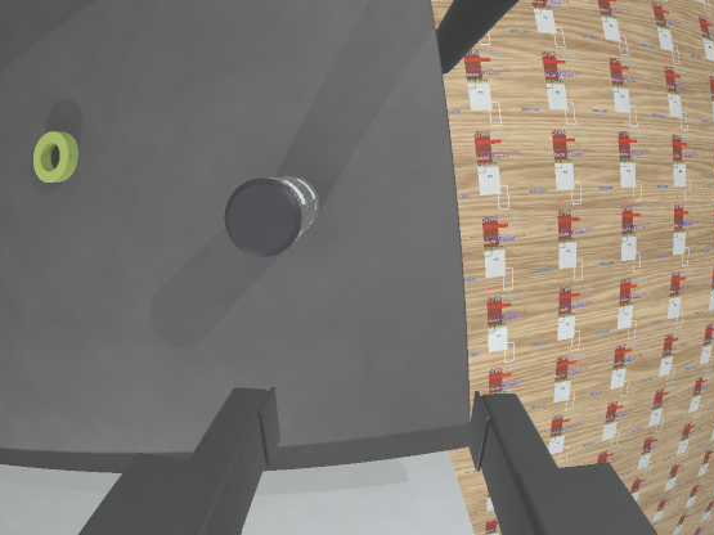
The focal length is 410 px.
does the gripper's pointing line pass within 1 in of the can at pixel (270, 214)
No
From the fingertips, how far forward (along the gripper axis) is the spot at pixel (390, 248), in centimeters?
30.0 cm
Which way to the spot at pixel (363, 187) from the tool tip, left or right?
Left
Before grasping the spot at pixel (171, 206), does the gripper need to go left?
Yes
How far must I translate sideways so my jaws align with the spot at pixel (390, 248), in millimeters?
12 mm right
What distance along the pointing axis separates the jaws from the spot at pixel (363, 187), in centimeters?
29.8 cm
